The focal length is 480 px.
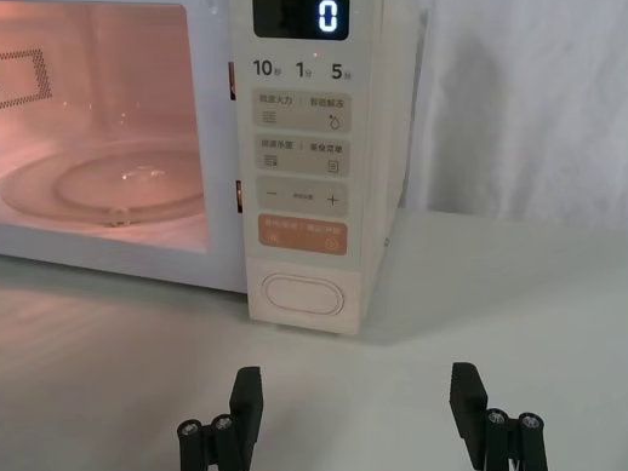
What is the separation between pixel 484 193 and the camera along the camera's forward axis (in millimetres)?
612

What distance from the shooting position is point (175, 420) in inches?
11.27

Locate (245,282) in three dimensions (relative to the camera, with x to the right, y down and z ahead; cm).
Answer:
(-5.0, 3.5, 35.8)

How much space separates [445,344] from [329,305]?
93 mm

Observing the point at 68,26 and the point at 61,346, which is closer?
the point at 61,346

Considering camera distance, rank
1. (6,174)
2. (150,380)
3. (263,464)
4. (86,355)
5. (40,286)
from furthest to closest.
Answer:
(6,174)
(40,286)
(86,355)
(150,380)
(263,464)

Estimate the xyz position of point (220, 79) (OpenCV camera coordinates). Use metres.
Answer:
(-0.054, -0.090, 0.275)

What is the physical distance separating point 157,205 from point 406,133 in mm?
260

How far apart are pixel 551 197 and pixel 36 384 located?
57.0cm

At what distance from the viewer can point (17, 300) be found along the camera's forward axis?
1.277 ft

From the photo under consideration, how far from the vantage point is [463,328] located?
36.2cm

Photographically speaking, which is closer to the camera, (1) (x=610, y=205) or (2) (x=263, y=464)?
(2) (x=263, y=464)

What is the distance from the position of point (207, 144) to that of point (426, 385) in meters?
0.21

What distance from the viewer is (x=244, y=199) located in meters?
0.30

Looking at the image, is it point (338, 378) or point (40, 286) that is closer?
point (338, 378)

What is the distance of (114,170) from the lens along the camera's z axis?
51.8 centimetres

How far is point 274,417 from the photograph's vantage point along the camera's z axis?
28.9 cm

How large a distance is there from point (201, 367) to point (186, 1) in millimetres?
226

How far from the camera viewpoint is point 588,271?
43.5 centimetres

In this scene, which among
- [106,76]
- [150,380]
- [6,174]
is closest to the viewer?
[150,380]

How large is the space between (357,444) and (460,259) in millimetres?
235

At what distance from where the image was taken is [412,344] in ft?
1.14

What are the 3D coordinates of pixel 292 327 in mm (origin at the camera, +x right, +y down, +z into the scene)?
(-16, 69, 362)
